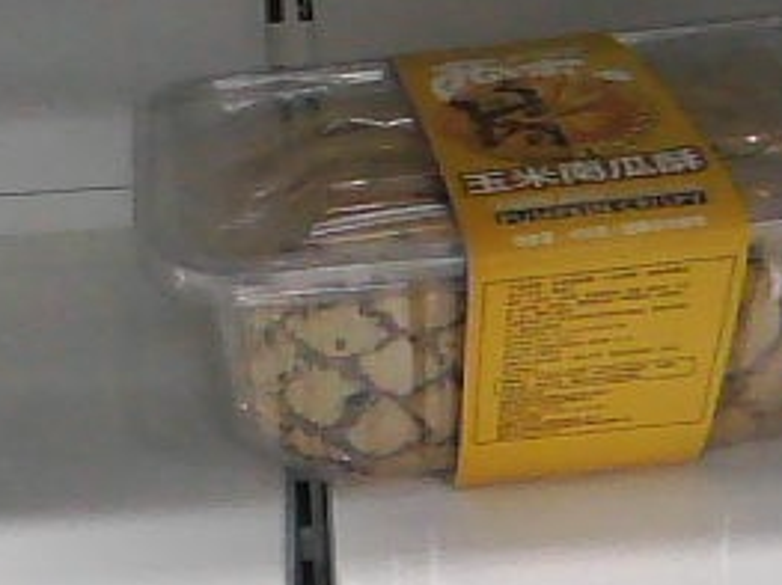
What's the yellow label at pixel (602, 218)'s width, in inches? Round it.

About 3in.

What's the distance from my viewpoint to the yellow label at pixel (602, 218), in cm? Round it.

Maybe 38cm.

